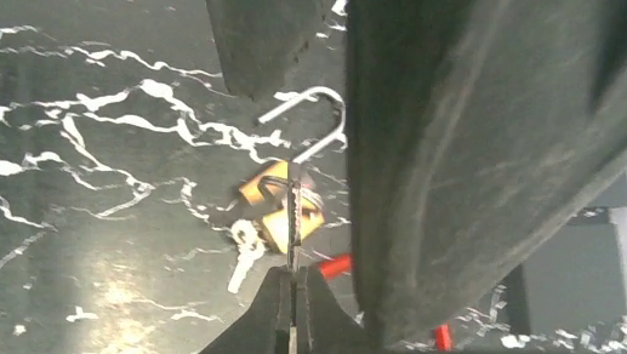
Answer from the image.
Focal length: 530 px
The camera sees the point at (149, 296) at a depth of 341mm.
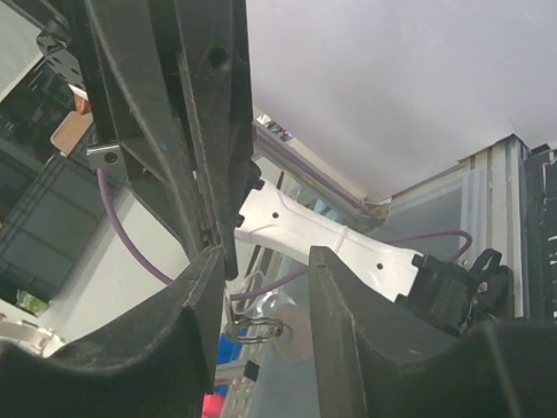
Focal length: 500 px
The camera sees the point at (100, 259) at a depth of 2356mm.
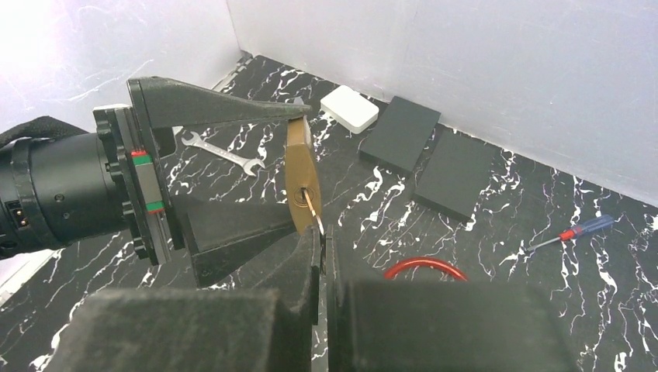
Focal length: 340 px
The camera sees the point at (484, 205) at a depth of 578mm.
